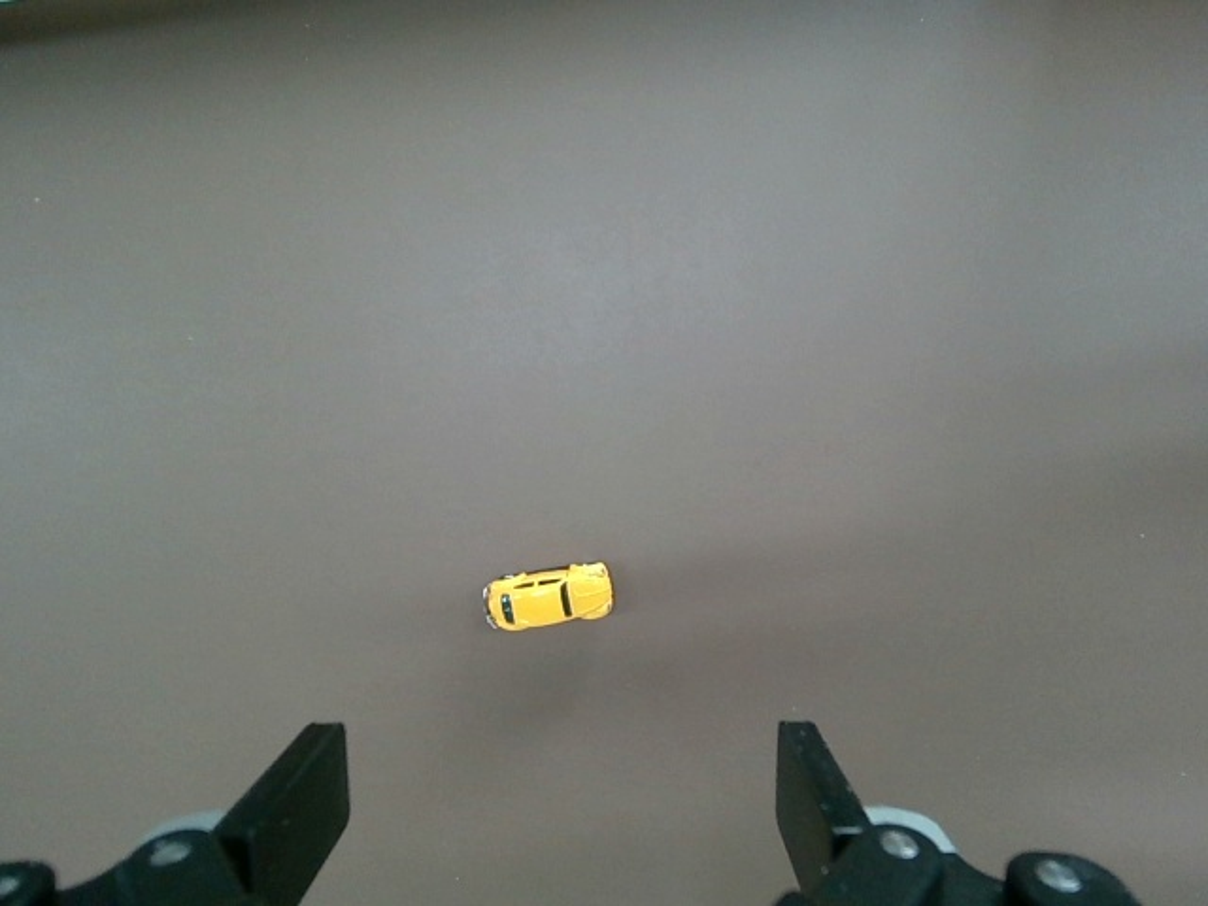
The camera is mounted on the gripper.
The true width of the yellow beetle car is 44mm.
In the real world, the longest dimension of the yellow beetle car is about 111mm.
